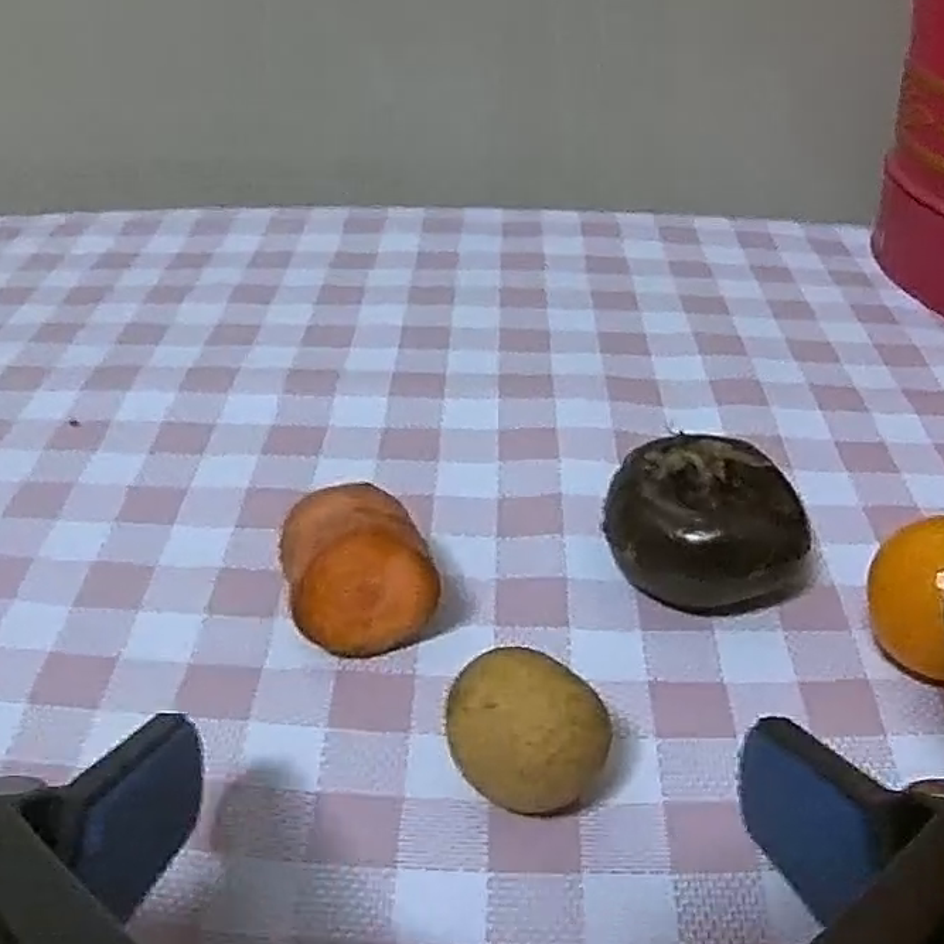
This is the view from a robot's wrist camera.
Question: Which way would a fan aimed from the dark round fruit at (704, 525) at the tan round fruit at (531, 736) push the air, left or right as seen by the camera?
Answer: Left

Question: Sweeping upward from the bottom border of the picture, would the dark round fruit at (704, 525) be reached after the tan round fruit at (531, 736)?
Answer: Yes

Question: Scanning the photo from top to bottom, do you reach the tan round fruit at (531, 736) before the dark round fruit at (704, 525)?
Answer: No

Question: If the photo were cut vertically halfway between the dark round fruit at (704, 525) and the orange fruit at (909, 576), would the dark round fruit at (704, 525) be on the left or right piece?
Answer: Left

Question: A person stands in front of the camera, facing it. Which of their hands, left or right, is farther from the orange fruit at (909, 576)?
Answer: Right

